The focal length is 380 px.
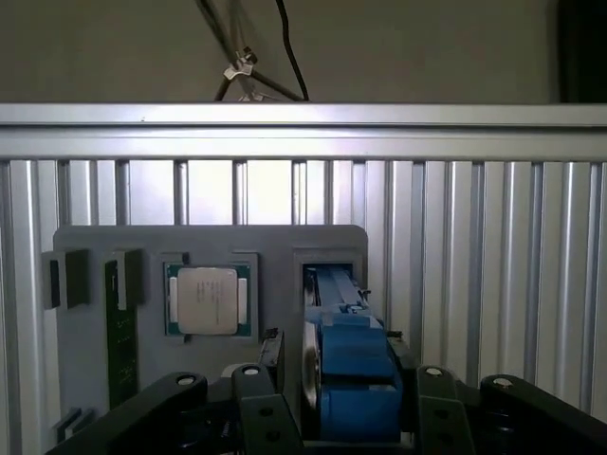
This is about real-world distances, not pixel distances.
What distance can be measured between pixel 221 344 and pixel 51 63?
1.194 meters

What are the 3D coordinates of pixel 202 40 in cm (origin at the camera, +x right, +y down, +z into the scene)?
(-28.5, -54.8, 105.9)

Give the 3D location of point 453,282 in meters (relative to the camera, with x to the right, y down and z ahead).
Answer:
(0.102, 0.033, 0.254)

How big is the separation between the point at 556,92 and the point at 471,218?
3.509 ft

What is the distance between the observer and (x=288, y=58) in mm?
1016

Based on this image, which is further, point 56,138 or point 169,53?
point 169,53

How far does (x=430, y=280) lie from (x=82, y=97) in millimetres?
1164

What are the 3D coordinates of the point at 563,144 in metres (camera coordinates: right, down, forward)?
(0.178, -0.060, 0.253)

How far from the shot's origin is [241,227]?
24.5 cm

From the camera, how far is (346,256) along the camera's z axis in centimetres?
23.9

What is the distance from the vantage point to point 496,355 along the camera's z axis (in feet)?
0.838

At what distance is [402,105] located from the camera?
0.251 metres

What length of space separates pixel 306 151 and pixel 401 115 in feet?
0.222

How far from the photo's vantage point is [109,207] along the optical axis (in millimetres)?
250

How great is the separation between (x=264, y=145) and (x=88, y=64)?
3.577ft

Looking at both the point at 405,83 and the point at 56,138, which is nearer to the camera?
the point at 56,138

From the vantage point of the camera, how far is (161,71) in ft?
3.489

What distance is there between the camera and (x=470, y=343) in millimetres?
255

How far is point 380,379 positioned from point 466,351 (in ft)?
0.557

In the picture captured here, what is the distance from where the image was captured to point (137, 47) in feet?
3.485

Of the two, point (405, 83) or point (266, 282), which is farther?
point (405, 83)
